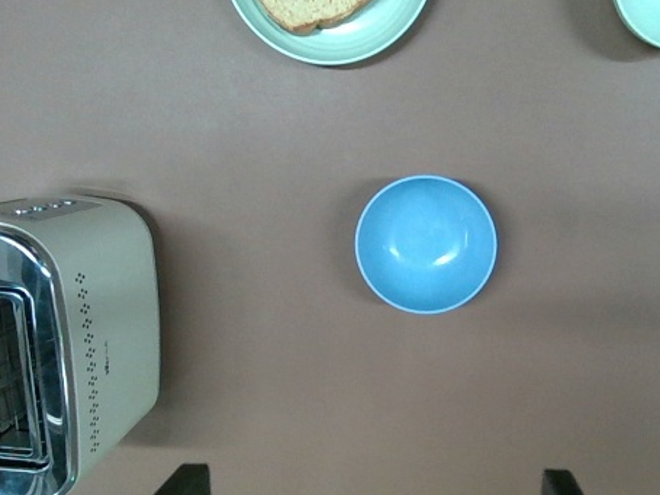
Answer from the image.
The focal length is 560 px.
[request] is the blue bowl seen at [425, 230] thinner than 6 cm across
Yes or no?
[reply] no
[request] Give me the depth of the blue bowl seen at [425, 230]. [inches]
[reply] 22.9 in
